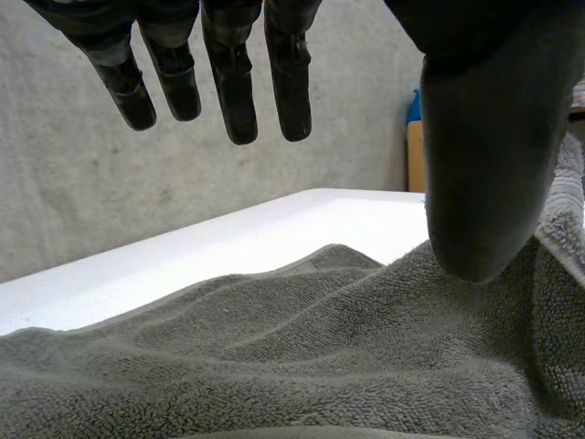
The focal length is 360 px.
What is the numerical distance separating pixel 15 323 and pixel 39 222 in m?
0.210

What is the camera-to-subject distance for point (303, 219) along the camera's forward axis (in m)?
0.689

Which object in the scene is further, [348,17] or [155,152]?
[348,17]

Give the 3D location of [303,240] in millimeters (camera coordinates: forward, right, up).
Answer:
(564, 15, -29)

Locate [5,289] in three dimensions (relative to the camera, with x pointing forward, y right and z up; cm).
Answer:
(49.8, -40.4, -9.4)

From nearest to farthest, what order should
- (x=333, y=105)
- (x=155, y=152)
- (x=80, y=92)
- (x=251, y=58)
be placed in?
(x=80, y=92), (x=155, y=152), (x=251, y=58), (x=333, y=105)

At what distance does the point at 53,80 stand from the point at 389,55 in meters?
1.048

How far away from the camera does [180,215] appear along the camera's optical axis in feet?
2.387

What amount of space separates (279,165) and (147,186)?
0.351m

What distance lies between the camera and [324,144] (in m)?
1.040

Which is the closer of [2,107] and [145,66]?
[2,107]

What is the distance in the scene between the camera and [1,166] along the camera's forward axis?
51.1cm

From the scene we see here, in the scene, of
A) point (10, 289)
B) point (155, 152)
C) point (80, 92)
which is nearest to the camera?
point (10, 289)

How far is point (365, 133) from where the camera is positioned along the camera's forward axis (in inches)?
46.39

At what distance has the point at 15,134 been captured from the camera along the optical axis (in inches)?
20.44

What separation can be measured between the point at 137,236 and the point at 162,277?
0.224 metres

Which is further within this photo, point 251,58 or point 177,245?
point 251,58

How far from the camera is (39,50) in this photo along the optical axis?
0.531 m

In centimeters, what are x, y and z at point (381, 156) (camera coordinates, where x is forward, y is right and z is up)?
(127.1, 31.2, 23.3)

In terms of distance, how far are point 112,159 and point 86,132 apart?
59mm

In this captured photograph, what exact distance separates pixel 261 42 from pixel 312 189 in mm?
386

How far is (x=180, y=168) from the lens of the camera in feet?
2.355

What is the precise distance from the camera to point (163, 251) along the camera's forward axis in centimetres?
59.1
